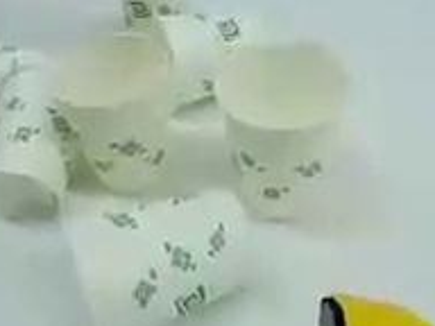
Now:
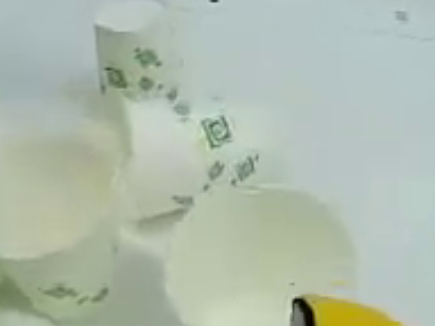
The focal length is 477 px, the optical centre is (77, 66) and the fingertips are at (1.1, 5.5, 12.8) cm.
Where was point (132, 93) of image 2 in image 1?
[156, 17]
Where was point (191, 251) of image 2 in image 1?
[233, 80]
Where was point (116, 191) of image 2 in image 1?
[161, 75]
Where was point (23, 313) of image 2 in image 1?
[91, 194]
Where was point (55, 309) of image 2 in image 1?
[122, 176]
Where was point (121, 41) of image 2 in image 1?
out of view
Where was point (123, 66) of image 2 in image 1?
out of view
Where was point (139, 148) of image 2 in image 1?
[173, 44]
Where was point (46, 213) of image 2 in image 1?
[117, 82]
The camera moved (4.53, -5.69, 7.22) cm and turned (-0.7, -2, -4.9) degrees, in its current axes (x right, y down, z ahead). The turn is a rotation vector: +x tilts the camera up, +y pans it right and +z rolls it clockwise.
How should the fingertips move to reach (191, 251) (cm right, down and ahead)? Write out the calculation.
Same point in image 1: (233, 80)
Lens distortion: noticeable, but triangulation still works here
With the camera's turn undone = (233, 80) rotated by (0.7, 2, 4.9) degrees = (250, 88)
Shift in y = 88 - 251 = -163 px
Pixels from centre = 88 - 66 = 22 px
Depth = (focal length * move down - pixels from centre * move ahead) / shift = (477 * (-5.69) - 22 * 7.22) / (-163) = (-2714.13 - 158.84) / (-163) = -2872.97 / (-163) = 17.6 cm
Right of the camera ≈ 4.5 cm
Down from the camera ≈ 7.4 cm
Offset = (right, down, depth) - fingertips = (4.5, 7.4, 17.6) - (1.1, 5.5, 12.8) = (3.4, 1.9, 4.8) cm
Between the fingers? no
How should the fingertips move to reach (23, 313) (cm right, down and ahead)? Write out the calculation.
Same point in image 1: (91, 194)
Lens distortion: too large to triangulate
Depth by eye ≈ 24.3 cm
Right of the camera ≈ -3.0 cm
Down from the camera ≈ 14.0 cm
Offset = (right, down, depth) - fingertips = (-3.0, 14.0, 24.3) - (1.1, 5.5, 12.8) = (-4.1, 8.5, 11.5) cm
Between the fingers? no
